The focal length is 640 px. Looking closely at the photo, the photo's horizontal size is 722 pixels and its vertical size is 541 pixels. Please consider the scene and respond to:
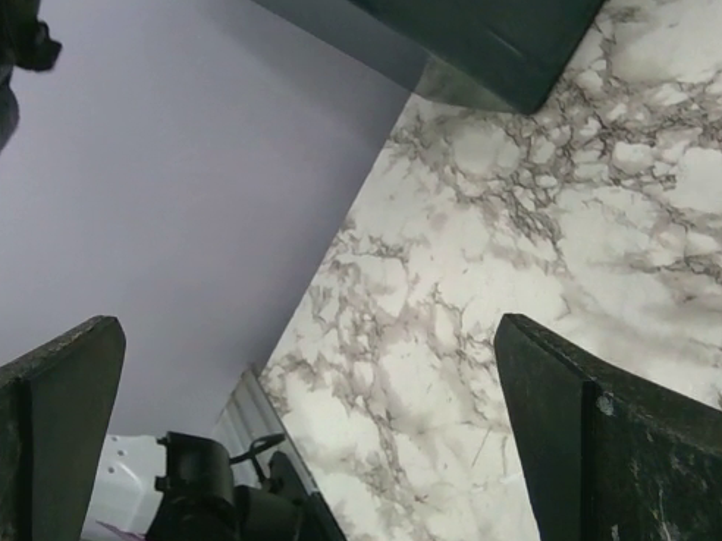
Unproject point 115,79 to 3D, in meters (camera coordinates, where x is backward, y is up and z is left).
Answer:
(-0.691, 0.213, 0.275)

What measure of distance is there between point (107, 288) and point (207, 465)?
0.318m

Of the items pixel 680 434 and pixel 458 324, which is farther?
pixel 458 324

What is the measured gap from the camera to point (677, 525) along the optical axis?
7.5 cm

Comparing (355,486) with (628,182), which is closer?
(628,182)

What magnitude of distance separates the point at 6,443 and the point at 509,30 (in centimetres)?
49.7

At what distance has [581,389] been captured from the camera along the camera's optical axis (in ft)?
0.332

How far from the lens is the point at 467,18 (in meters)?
0.488

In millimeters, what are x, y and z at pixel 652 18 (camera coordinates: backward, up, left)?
(-485, 193, -222)

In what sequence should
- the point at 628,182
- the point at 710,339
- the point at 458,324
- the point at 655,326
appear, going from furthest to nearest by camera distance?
the point at 458,324, the point at 628,182, the point at 655,326, the point at 710,339

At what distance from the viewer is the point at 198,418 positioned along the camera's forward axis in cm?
84.8

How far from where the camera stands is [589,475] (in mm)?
99

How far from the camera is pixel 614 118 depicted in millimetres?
477

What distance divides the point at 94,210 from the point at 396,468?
457mm

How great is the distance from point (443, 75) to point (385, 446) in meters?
0.324

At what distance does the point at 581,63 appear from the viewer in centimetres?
53.3

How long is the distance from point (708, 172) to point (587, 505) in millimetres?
352

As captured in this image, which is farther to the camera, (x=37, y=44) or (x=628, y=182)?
(x=628, y=182)

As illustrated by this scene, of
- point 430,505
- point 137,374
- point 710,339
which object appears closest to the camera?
point 710,339

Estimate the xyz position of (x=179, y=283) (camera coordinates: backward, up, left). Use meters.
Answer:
(-0.785, -0.016, 0.226)

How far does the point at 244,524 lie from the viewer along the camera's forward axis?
21.45 inches

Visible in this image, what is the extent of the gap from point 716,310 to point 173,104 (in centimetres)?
59.1

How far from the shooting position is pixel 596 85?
50.5 centimetres
